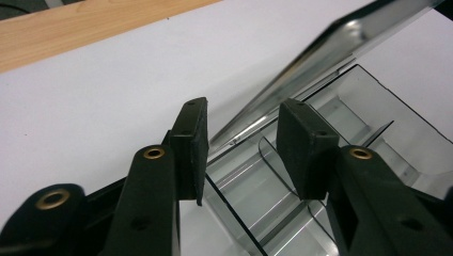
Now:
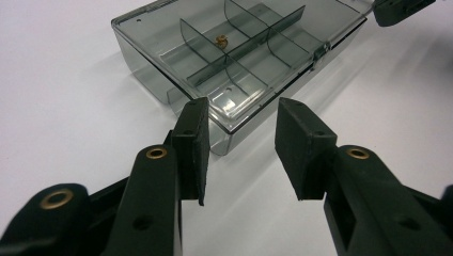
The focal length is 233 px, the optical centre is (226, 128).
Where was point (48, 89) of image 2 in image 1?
hidden
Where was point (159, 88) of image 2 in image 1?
[242, 239]
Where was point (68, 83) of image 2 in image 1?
hidden
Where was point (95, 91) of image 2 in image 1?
hidden
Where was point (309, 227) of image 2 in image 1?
out of view
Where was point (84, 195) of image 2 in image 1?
on the gripper
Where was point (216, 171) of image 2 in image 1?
out of view
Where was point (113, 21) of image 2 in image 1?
hidden
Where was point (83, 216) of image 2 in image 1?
on the gripper
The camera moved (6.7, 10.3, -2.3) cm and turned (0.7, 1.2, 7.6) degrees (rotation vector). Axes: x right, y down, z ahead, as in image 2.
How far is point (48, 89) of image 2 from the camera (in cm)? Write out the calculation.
Same point in image 1: hidden, so can't triangulate
Estimated depth ≈ 19.0 cm
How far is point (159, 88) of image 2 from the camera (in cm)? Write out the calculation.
Same point in image 1: (242, 239)
Lens distortion: small
With the camera's turn undone = (242, 239) rotated by (-0.7, -1.2, -7.6) degrees = (252, 240)
Shift in y = 240 - 88 = 152 px
Pixels from centre = 240 - 128 = 112 px
Depth = (focal length × move down - pixels from centre × move ahead) / shift = (233 × 10.3 - 112 × (-2.3)) / 152 = (2399.9 - (-257.6)) / 152 = 2657.5 / 152 = 17.5 cm
